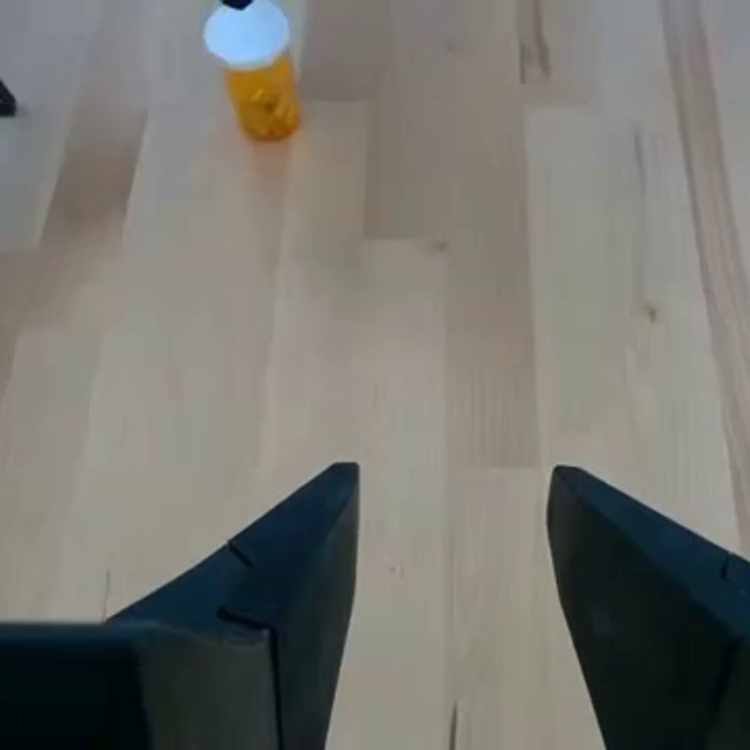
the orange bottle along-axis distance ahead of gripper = 12 inches.
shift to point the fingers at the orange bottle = Left 4 inches and up 4 inches.
